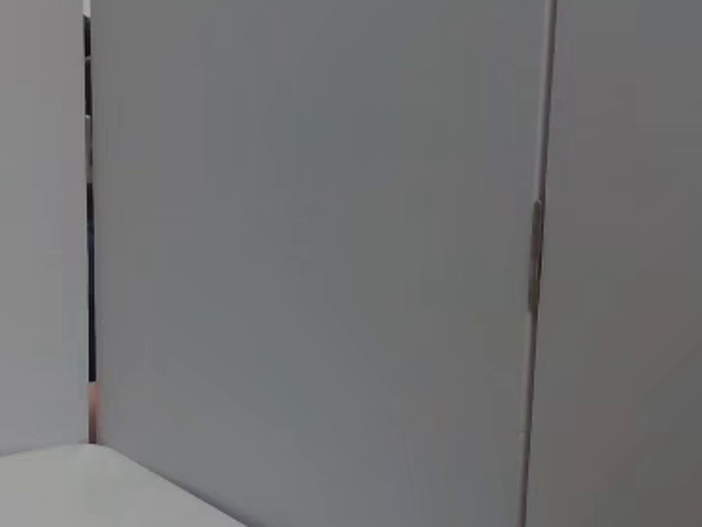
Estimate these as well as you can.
In three-dimensional space, how far apart are the surface at column 640, row 331 and the surface at column 29, row 463 in centimeters? Answer in JSON. -> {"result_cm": 48.0}
At what distance from the camera does the surface at column 640, row 331 appear in centimeters? Answer in JSON. -> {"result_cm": 44.7}
So is the surface at column 544, row 365 further from the camera than 22 cm, would you say? Answer in JSON. -> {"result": true}
Looking at this photo, what's the depth of the surface at column 631, row 101 in centimeters? Answer in JSON. -> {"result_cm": 44.1}
